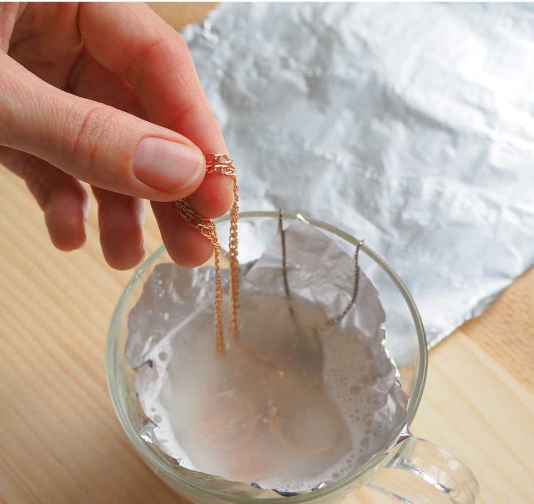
Question: Between the aluminum foil lining seen at x=261, y=320 and the surface at x=276, y=82, which is nearer the lens?
1: the surface at x=276, y=82 2: the aluminum foil lining seen at x=261, y=320
Answer: 2

Question: Would you say the surface at x=453, y=99 or the mug handle is farther from the camera?
1: the surface at x=453, y=99 2: the mug handle
Answer: 1

Question: Tell me the distance from the viewpoint to the gold chain necklace.
1: 0.416 m 2: 0.592 m 3: 0.292 m 4: 0.205 m
Answer: 3

Question: which one is more distant the surface at x=306, y=369 or the surface at x=487, y=198
1: the surface at x=487, y=198 2: the surface at x=306, y=369
Answer: 1

Question: How far apart, point to point, are the mug handle seen at x=425, y=475 and the gold chain necklace seen at x=210, y=234?
1: 0.062 m 2: 0.090 m
Answer: 2

Question: Estimate, in the real 3D scene, the distance from the surface at x=276, y=82 to the aluminum foil lining seen at x=261, y=320.
1: 0.084 m 2: 0.124 m
Answer: 2

